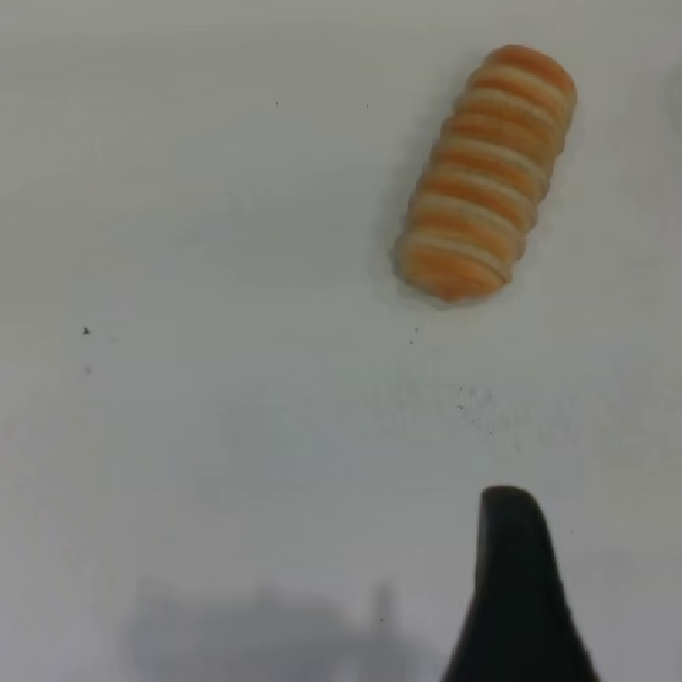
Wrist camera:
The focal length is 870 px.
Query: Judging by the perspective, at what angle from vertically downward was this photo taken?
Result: 18 degrees
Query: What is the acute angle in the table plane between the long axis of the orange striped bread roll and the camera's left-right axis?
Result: 67 degrees
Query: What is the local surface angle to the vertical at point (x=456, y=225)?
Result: 77 degrees
